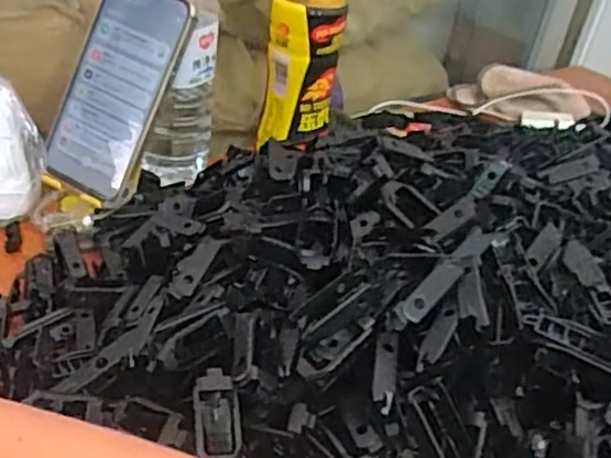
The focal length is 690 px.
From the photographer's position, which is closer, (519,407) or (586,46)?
(519,407)

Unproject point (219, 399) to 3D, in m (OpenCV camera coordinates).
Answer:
(-0.042, 0.083, 0.333)

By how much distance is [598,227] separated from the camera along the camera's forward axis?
0.459 metres

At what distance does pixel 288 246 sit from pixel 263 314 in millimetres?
48

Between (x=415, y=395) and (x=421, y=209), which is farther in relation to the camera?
(x=421, y=209)

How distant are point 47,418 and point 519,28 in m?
1.062

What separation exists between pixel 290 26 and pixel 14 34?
0.236m

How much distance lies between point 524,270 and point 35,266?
0.328 metres

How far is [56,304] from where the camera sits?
0.456 metres

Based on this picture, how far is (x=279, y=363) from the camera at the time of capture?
1.184ft

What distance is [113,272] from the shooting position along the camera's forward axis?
1.599 feet

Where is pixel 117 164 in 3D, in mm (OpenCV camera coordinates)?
(-143, -49, 517)

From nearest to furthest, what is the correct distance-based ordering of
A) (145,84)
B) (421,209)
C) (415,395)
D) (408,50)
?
1. (415,395)
2. (421,209)
3. (145,84)
4. (408,50)

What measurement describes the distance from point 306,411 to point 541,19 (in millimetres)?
890

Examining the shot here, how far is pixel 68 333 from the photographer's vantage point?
45.0 cm

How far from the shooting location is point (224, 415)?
0.329 m

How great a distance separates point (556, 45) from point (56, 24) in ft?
2.496

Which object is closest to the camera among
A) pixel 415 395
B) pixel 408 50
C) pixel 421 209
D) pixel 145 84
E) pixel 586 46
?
pixel 415 395

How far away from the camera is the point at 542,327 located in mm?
351

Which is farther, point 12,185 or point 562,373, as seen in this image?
point 12,185

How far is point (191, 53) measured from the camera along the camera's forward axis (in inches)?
21.80

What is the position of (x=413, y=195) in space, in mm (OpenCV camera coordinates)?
(65, -21, 431)

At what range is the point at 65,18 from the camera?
583 mm
